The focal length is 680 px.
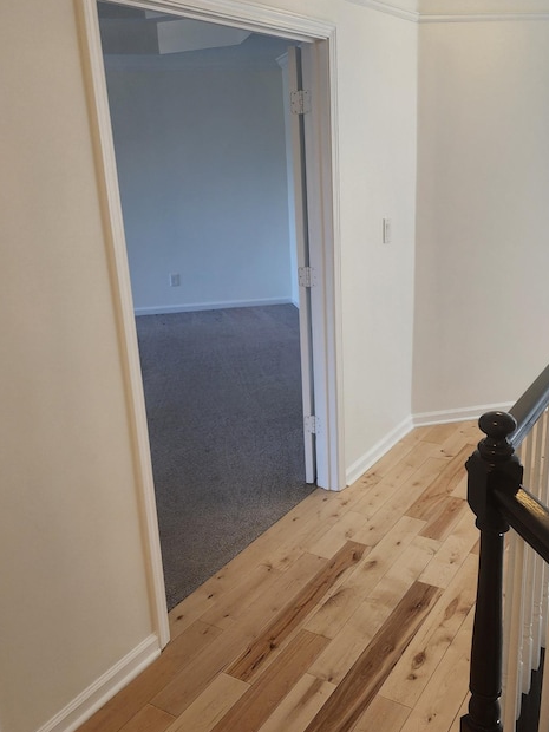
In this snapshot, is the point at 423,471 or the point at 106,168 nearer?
the point at 106,168

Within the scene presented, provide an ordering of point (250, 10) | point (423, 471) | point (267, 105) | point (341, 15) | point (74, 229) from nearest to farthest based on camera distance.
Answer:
point (74, 229)
point (250, 10)
point (341, 15)
point (423, 471)
point (267, 105)

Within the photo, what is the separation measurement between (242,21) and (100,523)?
5.88 ft

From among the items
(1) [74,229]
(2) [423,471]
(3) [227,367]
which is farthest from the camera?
(3) [227,367]

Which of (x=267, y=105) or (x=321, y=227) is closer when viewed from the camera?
(x=321, y=227)

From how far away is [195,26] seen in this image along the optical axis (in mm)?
5671

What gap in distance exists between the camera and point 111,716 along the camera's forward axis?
215 cm

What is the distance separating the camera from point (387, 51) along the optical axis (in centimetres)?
334

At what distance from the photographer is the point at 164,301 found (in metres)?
7.65

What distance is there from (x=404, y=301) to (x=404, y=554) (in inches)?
60.8

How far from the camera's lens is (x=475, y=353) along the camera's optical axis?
13.7 feet

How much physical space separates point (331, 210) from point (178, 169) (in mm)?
4543

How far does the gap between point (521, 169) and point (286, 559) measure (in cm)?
256

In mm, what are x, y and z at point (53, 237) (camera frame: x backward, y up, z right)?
(-1837, 342, -589)

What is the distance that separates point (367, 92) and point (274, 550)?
85.6 inches

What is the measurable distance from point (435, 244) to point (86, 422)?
2577 millimetres

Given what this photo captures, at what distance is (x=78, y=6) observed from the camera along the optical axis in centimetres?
180

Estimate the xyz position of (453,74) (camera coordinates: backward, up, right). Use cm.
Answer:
(-365, 158, 97)

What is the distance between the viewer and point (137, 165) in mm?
7090

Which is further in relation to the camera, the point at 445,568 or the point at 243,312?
the point at 243,312

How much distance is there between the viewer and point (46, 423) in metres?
1.89

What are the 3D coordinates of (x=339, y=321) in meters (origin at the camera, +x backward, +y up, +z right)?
(-3.23, 0.21, 0.31)

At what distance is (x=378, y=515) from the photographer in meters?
3.24
